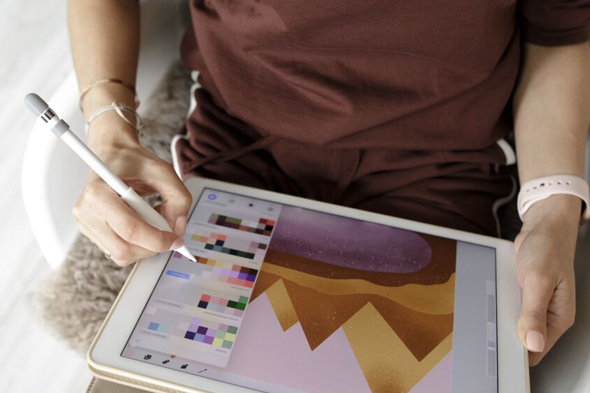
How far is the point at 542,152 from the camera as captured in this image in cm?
70

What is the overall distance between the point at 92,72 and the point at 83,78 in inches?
0.6

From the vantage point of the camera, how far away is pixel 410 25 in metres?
0.63

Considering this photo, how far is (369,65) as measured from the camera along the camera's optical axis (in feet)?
2.21

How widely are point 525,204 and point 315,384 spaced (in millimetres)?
315

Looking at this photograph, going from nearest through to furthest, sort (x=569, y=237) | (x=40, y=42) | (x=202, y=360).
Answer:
(x=202, y=360) < (x=569, y=237) < (x=40, y=42)

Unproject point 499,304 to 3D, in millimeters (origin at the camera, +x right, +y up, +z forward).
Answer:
(184, -97, 597)

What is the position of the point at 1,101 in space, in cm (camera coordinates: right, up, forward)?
(-59, 19, 131)

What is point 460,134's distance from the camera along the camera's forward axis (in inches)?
28.4

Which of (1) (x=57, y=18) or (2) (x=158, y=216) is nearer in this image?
(2) (x=158, y=216)

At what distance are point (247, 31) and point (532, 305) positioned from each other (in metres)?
0.38

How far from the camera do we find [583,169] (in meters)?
0.69

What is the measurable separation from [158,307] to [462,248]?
0.30 metres

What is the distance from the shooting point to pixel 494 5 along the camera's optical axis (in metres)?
0.62

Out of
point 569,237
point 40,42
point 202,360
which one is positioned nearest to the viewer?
point 202,360

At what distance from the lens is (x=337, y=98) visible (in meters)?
0.68

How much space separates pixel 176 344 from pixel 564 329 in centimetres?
36

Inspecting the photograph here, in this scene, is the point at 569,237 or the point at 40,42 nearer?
the point at 569,237

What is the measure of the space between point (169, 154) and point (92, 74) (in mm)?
200

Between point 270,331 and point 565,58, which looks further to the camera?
point 565,58

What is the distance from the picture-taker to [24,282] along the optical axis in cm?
112

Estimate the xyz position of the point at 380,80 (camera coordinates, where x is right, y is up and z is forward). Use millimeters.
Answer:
(88, 120, 686)

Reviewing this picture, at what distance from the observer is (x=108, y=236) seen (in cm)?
58
